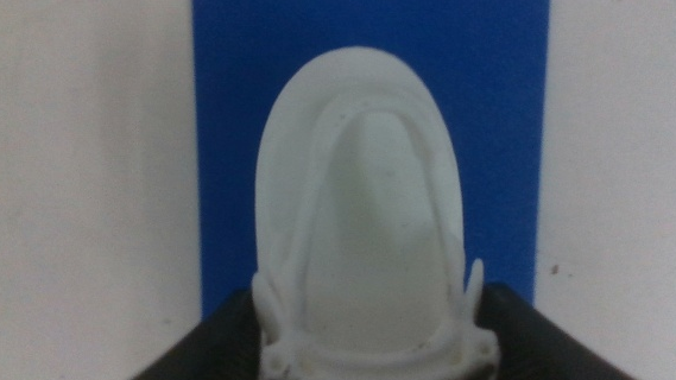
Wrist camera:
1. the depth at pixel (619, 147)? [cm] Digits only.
15.2
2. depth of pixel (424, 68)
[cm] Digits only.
15.1
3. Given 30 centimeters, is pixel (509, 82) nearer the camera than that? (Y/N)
Y.
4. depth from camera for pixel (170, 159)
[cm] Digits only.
16.0
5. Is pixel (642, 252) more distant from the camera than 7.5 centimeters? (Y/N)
Y.
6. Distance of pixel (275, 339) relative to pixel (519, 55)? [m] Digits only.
0.101
